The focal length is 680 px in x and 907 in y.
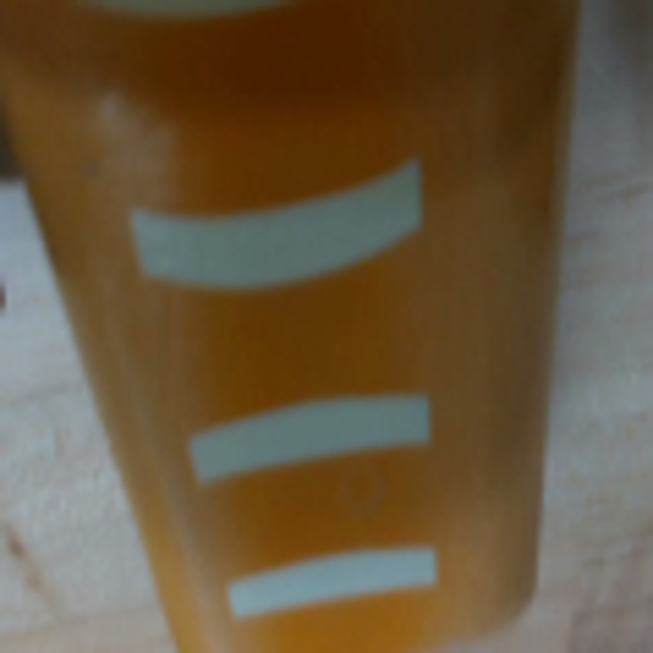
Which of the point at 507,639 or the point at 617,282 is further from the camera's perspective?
the point at 507,639

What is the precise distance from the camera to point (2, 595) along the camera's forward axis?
0.10 metres

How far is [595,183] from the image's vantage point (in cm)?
6.9

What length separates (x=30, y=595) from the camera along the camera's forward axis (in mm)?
95

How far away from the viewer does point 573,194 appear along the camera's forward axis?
2.73 inches

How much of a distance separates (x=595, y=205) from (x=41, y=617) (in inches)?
3.29

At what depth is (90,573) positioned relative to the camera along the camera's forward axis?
0.305 feet

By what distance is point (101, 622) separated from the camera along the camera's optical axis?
99 millimetres

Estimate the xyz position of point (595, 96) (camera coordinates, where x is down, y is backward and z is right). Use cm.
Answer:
(-1.6, -6.4, 2.5)

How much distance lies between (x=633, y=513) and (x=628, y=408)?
0.051 ft

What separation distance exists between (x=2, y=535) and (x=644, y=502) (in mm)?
85

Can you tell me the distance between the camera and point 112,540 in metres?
0.09

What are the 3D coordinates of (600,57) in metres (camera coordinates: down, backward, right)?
(-0.018, -0.062, 0.025)

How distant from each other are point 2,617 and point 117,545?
2.1 cm

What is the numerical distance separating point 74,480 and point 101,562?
0.01 metres

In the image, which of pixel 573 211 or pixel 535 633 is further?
pixel 535 633

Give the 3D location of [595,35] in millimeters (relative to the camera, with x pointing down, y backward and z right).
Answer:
(-20, -62, 24)

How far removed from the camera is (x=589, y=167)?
0.07 m

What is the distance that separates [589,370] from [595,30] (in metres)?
0.03

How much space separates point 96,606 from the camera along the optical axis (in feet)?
0.32

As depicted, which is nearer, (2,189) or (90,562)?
(2,189)
